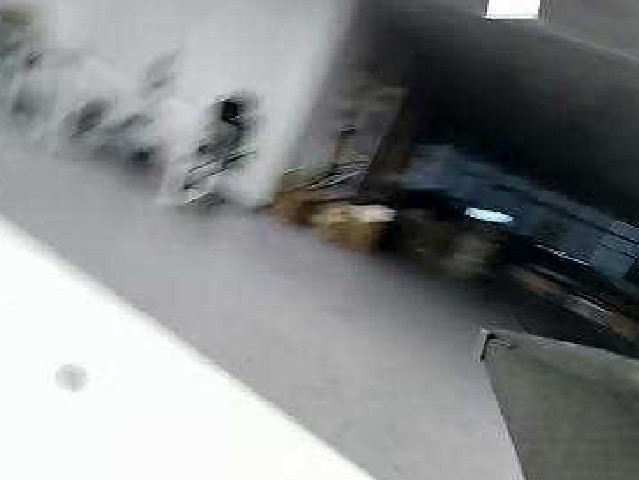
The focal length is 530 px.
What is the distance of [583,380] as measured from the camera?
0.074m

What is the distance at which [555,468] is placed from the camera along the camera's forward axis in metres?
0.078

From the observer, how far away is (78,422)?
1.187ft

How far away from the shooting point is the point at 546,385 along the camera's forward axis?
8.1cm
